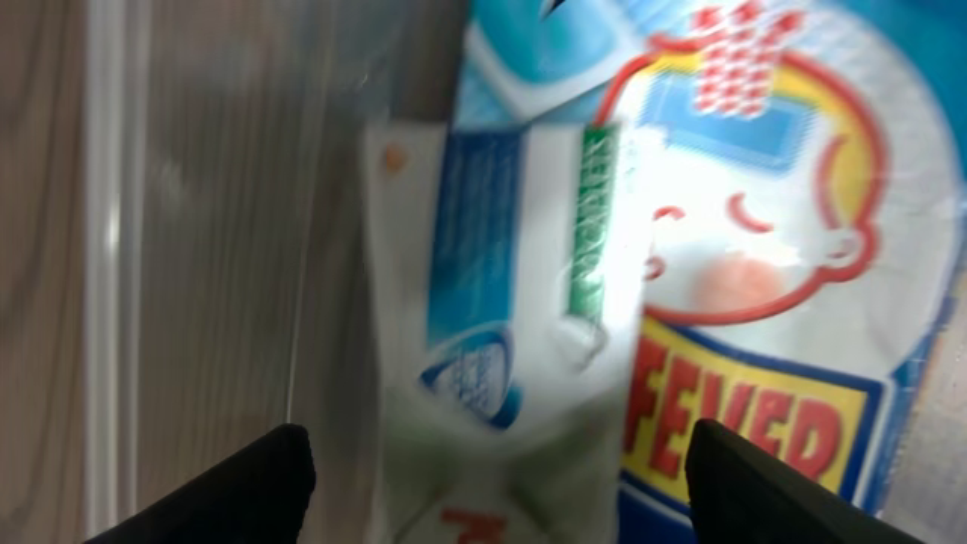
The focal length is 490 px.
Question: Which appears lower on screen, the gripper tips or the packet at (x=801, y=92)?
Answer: The gripper tips.

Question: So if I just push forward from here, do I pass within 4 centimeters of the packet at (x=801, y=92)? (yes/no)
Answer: No.

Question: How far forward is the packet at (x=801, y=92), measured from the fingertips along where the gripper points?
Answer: Approximately 2.4 centimeters.

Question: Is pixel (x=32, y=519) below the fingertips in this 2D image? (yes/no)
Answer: Yes.

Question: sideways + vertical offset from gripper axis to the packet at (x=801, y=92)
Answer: 5.8 centimeters right / 6.3 centimeters up.

